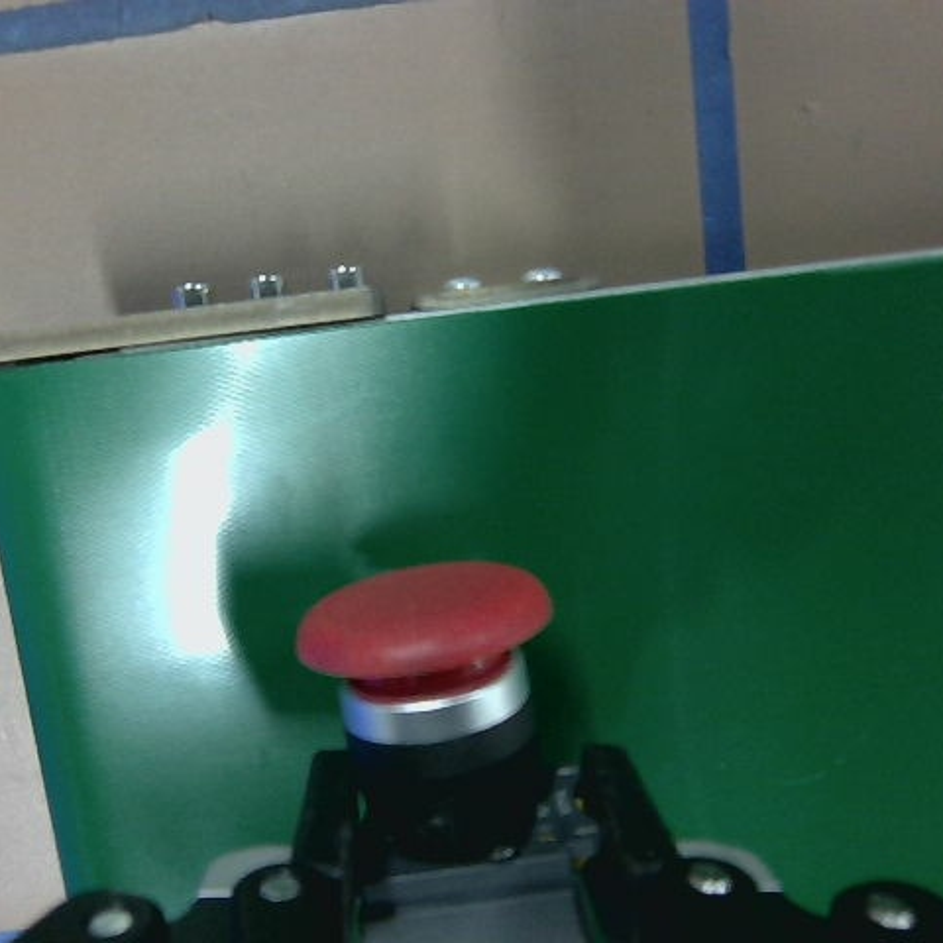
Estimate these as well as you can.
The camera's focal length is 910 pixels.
Q1. Relative to the claw's center line in the wrist camera, how far up or down is the red button at pixel <443, 617>? Give it in centimetres. A rough figure will do. Reply in plain English.
A1. The vertical component of the red button at pixel <443, 617>'s offset from the gripper axis, in the wrist image, is 4 cm up.

Q2. Depth to the red button at pixel <443, 617>, please. Give it in centimetres. A rough figure will do. Reply in plain English.
A2. In camera coordinates, the red button at pixel <443, 617> has a depth of 14 cm.

